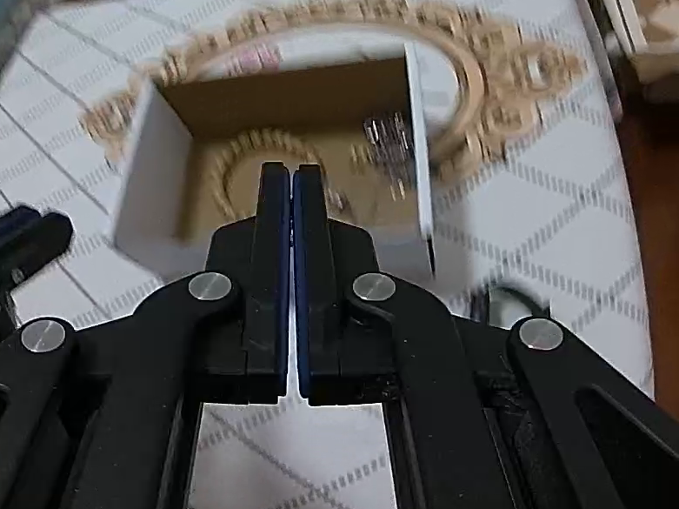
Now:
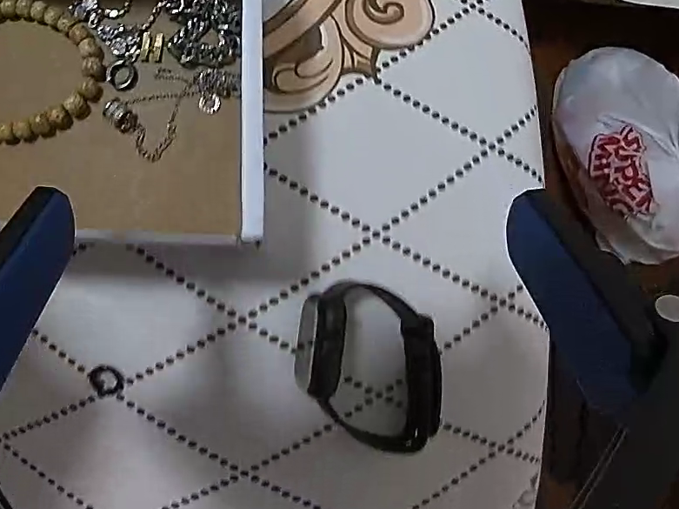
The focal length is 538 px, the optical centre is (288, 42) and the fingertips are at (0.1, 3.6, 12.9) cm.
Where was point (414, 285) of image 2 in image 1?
[541, 291]
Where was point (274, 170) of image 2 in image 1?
[442, 231]
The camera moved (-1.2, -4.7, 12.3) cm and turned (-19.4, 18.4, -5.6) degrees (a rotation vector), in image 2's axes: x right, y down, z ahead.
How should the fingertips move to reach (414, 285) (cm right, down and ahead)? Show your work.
Match in image 1: (541, 291)
Lens distortion: too large to triangulate
Depth ≈ 19.8 cm
Right of the camera ≈ 5.1 cm
Down from the camera ≈ 9.9 cm
From the fingertips = (right, down, depth) - fingertips = (5.1, 9.9, 19.8) - (0.1, 3.6, 12.9) = (5.0, 6.3, 6.9) cm
If I closed now, would that point be between the fingertips? no
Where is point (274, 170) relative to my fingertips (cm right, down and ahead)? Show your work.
Match in image 1: (442, 231)
Lens distortion: too large to triangulate
Depth ≈ 21.5 cm
Right of the camera ≈ -0.6 cm
Down from the camera ≈ 5.3 cm
From the fingertips = (right, down, depth) - fingertips = (-0.6, 5.3, 21.5) - (0.1, 3.6, 12.9) = (-0.7, 1.7, 8.6) cm
If I closed now, would that point be between the fingertips? no
